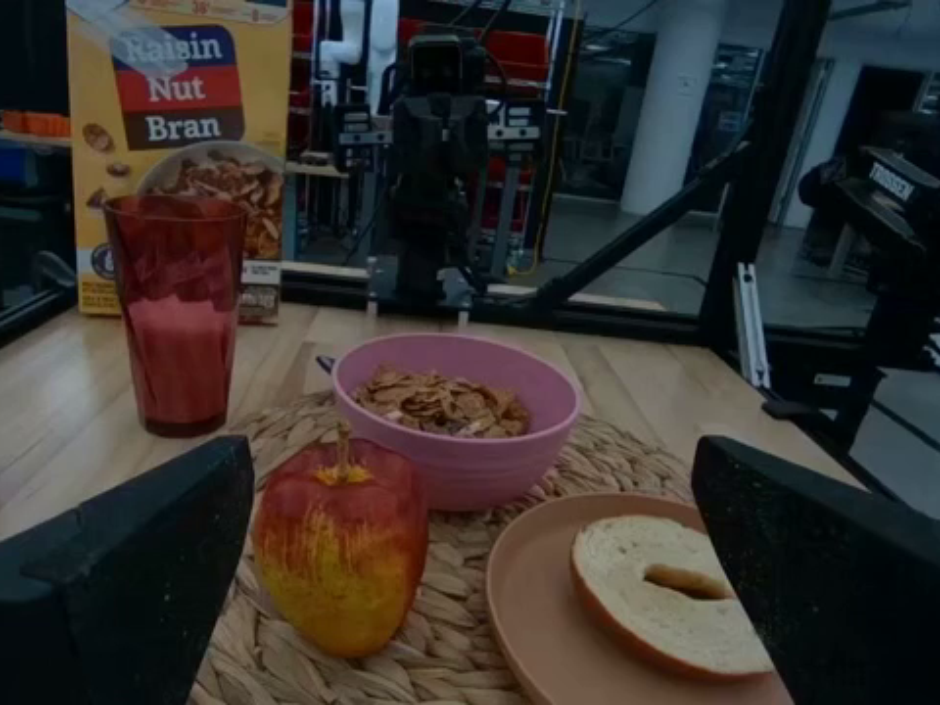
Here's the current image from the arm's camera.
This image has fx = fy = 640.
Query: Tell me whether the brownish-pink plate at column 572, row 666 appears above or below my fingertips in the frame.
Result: below
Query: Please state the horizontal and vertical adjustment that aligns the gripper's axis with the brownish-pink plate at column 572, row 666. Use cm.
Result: 5.4 centimeters to the right / 17.4 centimeters down
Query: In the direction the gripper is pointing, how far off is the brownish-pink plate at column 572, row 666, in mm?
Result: 125 millimeters
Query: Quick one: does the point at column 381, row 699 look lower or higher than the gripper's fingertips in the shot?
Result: lower
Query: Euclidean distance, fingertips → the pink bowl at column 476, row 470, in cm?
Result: 22.7 centimeters
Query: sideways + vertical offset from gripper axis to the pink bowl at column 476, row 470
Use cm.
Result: 1.3 centimeters to the right / 11.4 centimeters down
